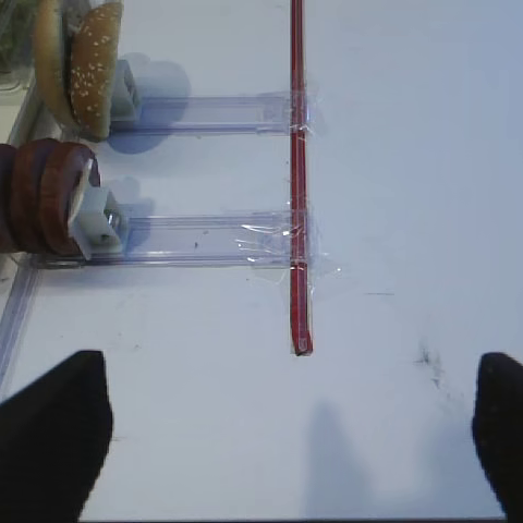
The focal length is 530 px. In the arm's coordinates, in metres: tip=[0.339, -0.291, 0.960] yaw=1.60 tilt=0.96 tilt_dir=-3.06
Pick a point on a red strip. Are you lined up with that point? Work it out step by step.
Red strip: at (296, 165)
Going straight down, the gripper lands at: (309, 501)
Gap right in the picture ≈ -0.007 m
Gap up in the picture ≈ 0.214 m
Picture right, in the arm's axes = (cos(yaw), sin(yaw)) = (cos(1.60), sin(1.60)) = (-0.029, 1.000)
Picture up, in the arm's axes = (-sin(yaw), cos(yaw)) = (-1.000, -0.029)
Move = gap right * picture right + gap up * picture up = -0.007 * (-0.029, 1.000) + 0.214 * (-1.000, -0.029) = (-0.214, -0.013) m
Goal = tip + move = (0.339, -0.291) + (-0.214, -0.013) = (0.125, -0.304) m
Distance to move = sqrt((-0.214)^2 + (-0.013)^2) = 0.214 m
Lined up (within 0.02 m)? 0.214 >= 0.02, so no
